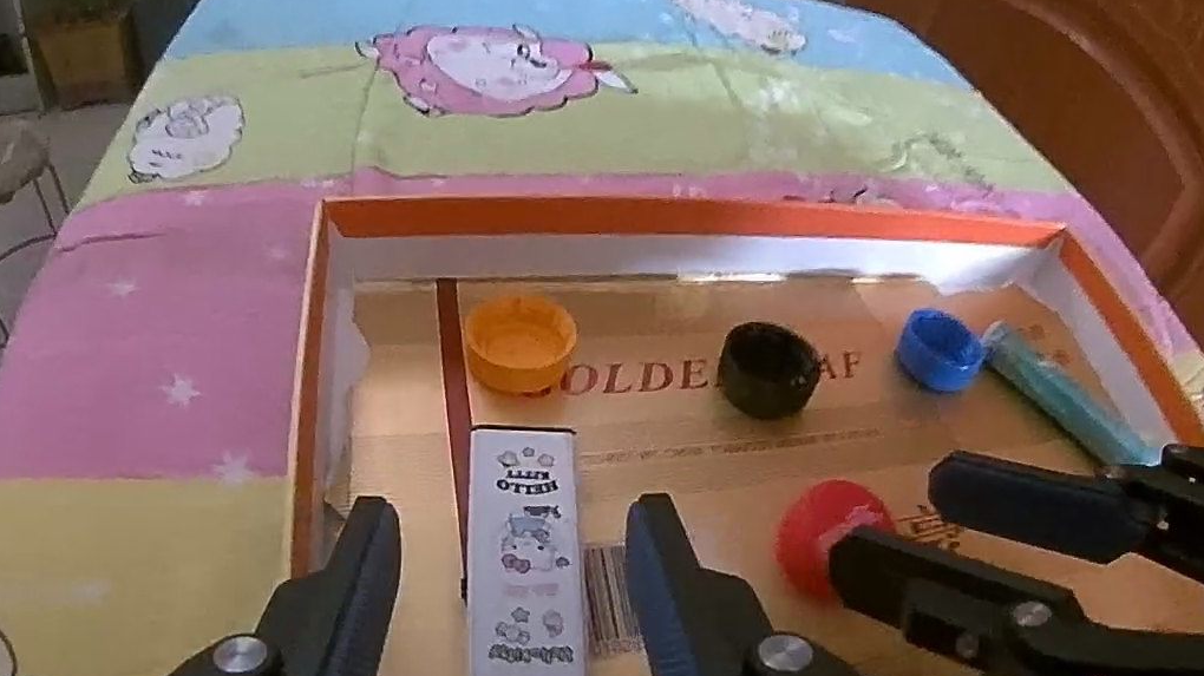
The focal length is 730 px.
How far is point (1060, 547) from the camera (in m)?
0.128
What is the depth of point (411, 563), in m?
0.157
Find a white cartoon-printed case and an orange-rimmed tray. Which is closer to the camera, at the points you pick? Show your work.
White cartoon-printed case: at (530, 596), depth ~ 14.1 cm
Orange-rimmed tray: at (676, 214), depth ~ 22.0 cm
Depths: 14.1 < 22.0
Answer: white cartoon-printed case
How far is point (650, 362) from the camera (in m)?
0.208
